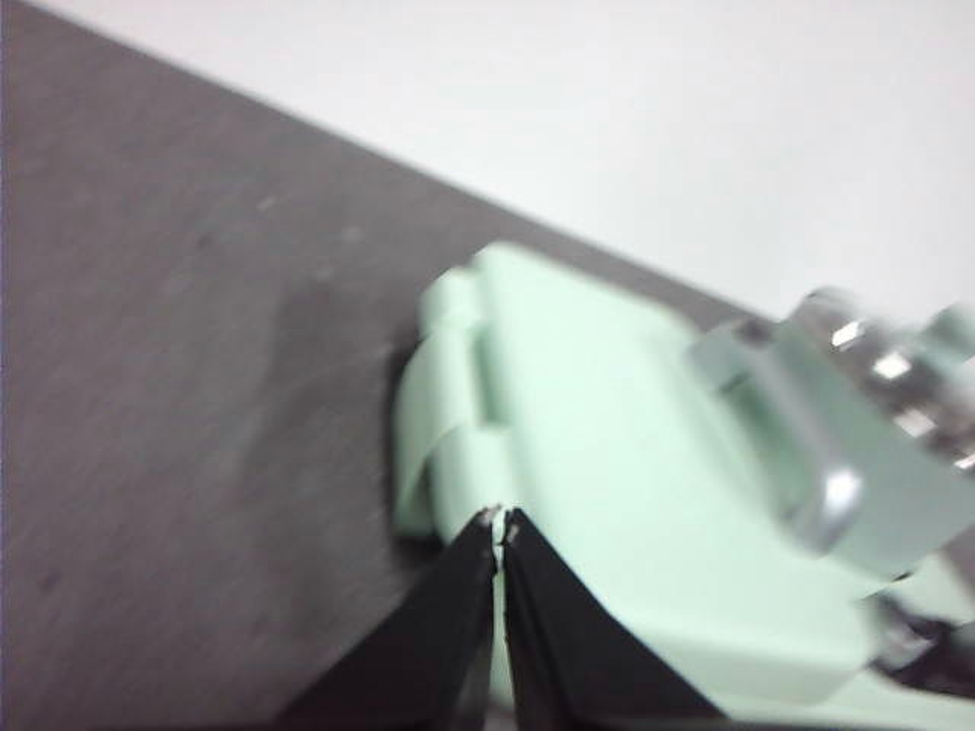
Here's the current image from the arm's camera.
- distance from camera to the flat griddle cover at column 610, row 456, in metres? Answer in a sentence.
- The camera is 0.30 meters from the flat griddle cover at column 610, row 456.
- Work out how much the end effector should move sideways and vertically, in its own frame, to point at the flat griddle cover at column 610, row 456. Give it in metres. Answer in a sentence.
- The alignment correction needed for the flat griddle cover at column 610, row 456 in the end effector's frame is 0.05 meters right and 0.07 meters down.
